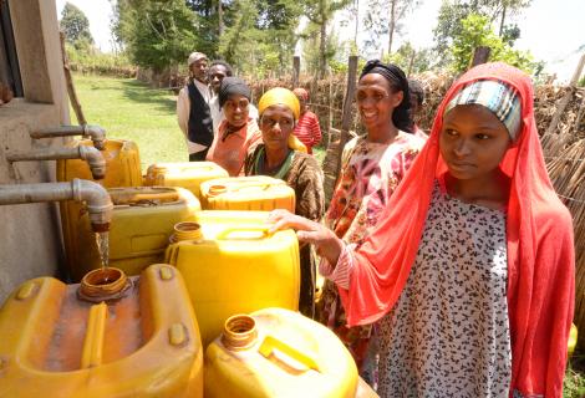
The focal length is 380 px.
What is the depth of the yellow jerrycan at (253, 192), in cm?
158.3
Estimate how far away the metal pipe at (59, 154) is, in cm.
110.5
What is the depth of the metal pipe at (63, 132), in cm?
139.8
